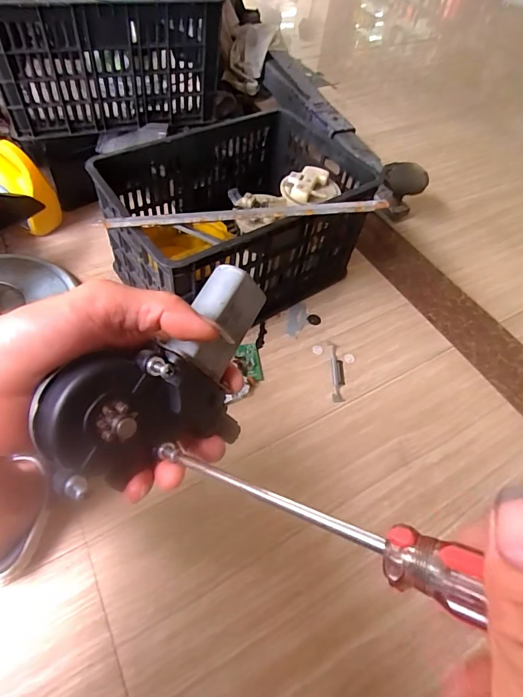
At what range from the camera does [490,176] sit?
4.460 ft

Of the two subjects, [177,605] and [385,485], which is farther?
[385,485]

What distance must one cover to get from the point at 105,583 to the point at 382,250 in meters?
0.918

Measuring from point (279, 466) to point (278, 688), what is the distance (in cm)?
27.9

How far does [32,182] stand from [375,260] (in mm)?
840

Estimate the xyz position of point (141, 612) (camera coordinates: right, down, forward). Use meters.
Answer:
(-0.167, 0.358, 0.638)

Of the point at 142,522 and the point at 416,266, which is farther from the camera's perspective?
the point at 416,266

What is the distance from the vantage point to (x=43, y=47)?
695 millimetres

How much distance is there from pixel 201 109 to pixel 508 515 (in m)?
1.046

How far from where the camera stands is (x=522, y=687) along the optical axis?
0.353ft

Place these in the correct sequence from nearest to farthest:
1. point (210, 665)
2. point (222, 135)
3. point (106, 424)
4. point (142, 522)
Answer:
point (106, 424)
point (210, 665)
point (142, 522)
point (222, 135)

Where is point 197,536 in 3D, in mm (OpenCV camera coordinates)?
(-98, 276, 686)

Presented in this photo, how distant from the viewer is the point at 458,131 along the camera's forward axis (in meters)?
1.548

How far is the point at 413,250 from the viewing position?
3.598ft

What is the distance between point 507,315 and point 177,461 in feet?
3.295

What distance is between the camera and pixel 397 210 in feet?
3.720

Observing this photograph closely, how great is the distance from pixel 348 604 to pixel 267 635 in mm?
122

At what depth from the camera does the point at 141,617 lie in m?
0.635

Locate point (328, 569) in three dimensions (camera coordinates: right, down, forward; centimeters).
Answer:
(9.8, 31.7, 68.2)

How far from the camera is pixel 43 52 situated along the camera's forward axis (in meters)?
0.705

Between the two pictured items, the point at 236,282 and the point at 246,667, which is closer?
the point at 236,282

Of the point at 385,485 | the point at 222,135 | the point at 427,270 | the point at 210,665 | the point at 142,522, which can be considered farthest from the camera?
the point at 427,270

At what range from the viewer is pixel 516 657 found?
0.109 meters
